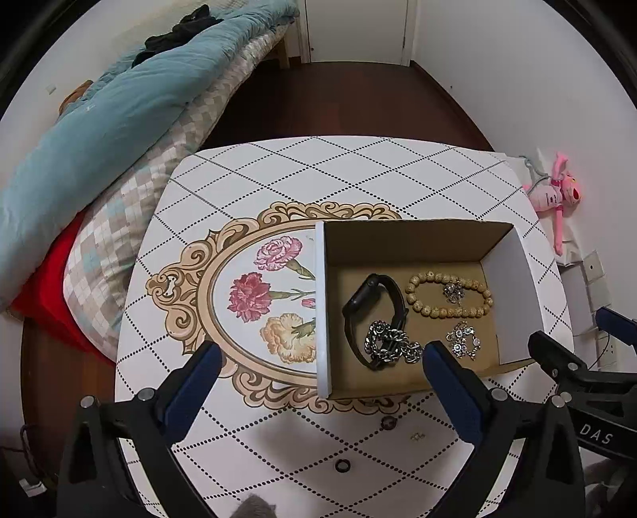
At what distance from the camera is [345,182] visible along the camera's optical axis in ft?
0.906

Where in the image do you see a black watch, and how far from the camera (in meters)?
(362, 299), 0.185 meters

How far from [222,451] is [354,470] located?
11.6cm

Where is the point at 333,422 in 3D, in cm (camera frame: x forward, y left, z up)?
(17.3, -1.0, -12.5)

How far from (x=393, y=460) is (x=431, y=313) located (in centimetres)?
13.7

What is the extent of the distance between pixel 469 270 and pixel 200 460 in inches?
12.87

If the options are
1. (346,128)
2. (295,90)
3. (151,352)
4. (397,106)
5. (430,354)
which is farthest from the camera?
(295,90)

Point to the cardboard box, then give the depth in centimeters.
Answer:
(410, 243), 19.4 centimeters

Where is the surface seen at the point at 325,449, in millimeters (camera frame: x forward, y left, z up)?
(163, -3, -148)

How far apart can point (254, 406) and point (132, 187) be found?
1.190ft

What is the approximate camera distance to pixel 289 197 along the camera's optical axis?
10.63 inches

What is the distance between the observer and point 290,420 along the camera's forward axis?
6.90 inches

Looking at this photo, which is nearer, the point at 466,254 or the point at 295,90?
the point at 466,254

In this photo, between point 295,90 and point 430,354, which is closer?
point 430,354

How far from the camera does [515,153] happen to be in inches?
26.98

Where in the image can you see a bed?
(100,120)

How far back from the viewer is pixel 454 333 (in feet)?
0.642

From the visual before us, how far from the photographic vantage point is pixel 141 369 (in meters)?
0.191

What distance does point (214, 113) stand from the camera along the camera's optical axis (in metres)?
0.448

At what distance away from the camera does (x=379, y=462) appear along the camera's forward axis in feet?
0.516

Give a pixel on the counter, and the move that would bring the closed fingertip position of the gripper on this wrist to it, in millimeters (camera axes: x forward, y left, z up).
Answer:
(279, 175), offset (156, 52, 153)
